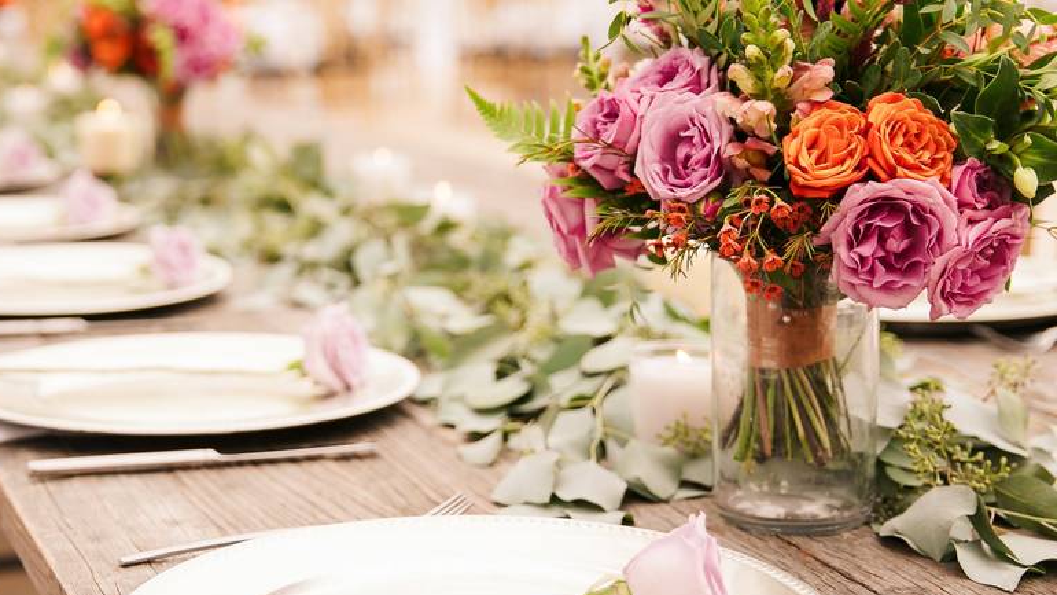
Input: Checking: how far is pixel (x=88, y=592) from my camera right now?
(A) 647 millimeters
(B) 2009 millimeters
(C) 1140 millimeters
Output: C
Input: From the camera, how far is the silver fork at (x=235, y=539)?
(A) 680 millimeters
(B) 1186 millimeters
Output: B
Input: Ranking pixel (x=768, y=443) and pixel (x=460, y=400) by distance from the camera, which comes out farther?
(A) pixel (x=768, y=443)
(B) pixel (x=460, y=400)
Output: B
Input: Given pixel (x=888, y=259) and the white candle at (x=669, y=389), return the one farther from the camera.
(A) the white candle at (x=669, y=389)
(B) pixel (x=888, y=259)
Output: A
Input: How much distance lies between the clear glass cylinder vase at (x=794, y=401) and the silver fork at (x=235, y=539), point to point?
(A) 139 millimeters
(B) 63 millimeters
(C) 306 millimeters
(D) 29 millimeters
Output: C
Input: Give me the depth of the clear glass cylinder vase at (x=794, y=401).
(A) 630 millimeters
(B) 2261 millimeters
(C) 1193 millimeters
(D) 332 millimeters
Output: C
